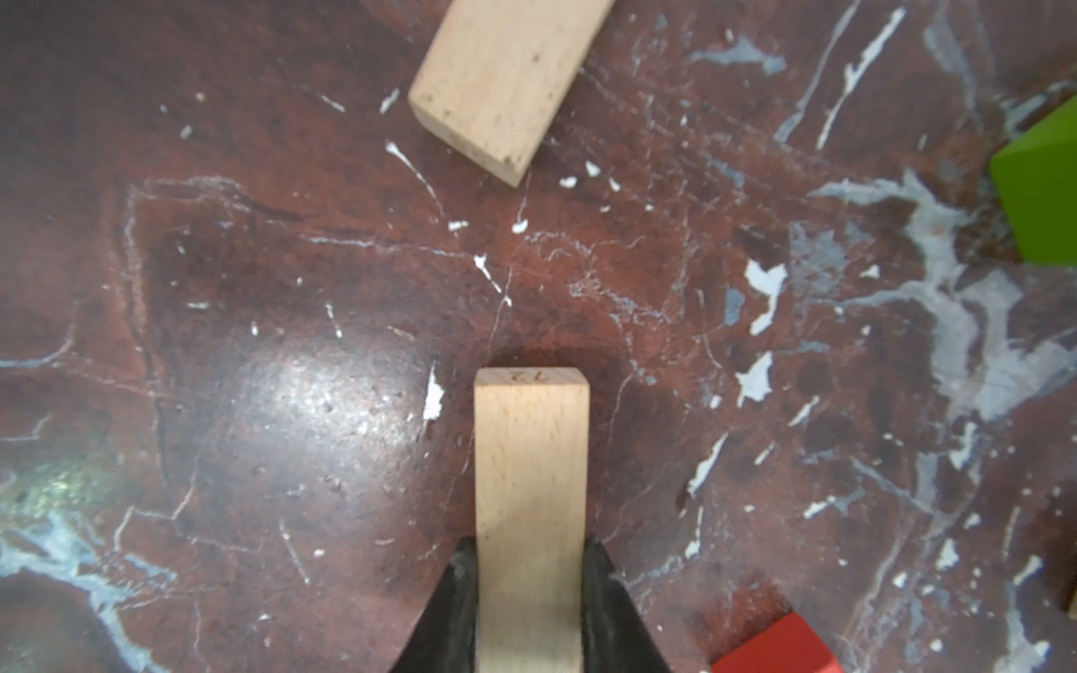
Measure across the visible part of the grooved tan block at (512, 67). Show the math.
Physical span ≈ 2.5 cm
Edge pixels: (439, 29), (564, 94)
Apparent span = √((564 - 439)² + (94 - 29)²) = 141 px
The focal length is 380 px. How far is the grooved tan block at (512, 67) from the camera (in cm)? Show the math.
Depth = focal length · physical span / apparent span = 380 · 2.5 / 141 = 6.7 cm
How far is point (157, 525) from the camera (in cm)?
9.6
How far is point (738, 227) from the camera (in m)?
0.092
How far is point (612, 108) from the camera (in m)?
0.086
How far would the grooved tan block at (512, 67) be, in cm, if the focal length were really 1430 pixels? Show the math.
Depth = focal length · physical span / apparent span = 1430 · 2.5 / 141 = 25.4 cm
